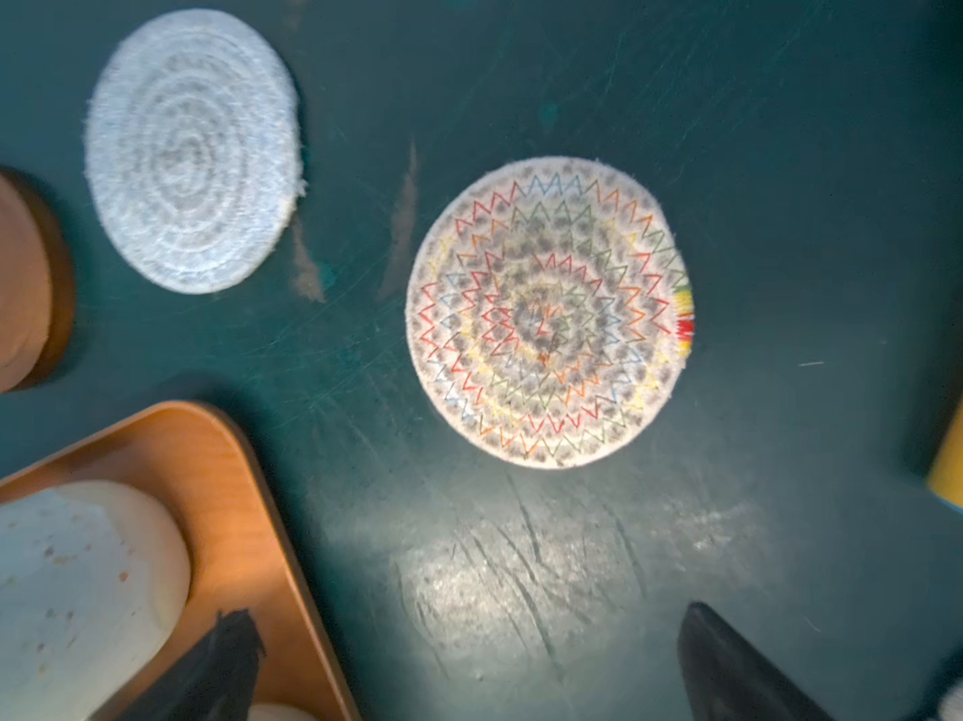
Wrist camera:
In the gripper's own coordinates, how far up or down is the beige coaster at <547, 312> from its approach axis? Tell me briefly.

The gripper should go 3.0 cm up.

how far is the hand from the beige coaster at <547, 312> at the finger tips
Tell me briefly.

About 11.2 cm.

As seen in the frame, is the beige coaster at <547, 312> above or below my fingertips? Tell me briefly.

The beige coaster at <547, 312> appears above the fingertips in the frame.

